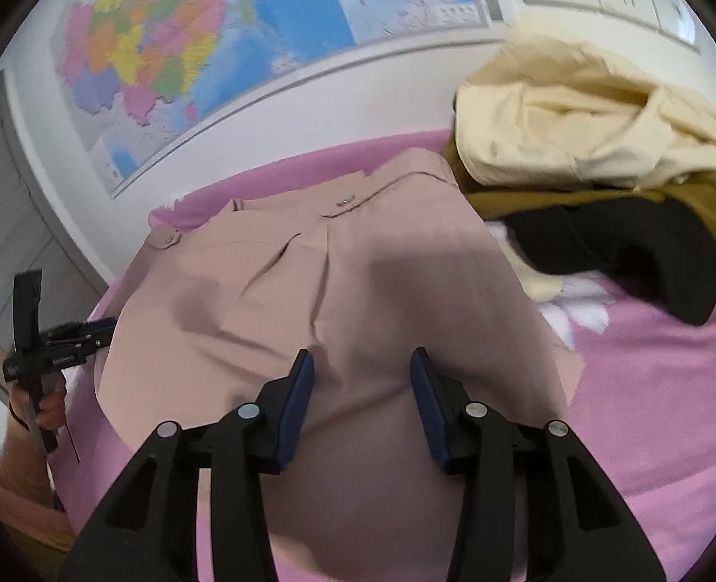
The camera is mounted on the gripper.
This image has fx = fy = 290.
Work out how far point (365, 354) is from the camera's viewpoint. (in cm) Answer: Roughly 12.2 centimetres from the viewpoint.
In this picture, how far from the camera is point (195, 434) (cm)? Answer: Depth: 6.6 centimetres.
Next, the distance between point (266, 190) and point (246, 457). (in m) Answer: It's about 0.344 metres.
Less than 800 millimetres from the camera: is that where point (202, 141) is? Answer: Yep.
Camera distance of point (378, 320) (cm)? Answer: 12.9 centimetres or so.
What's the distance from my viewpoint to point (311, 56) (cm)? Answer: The depth is 22.4 centimetres.
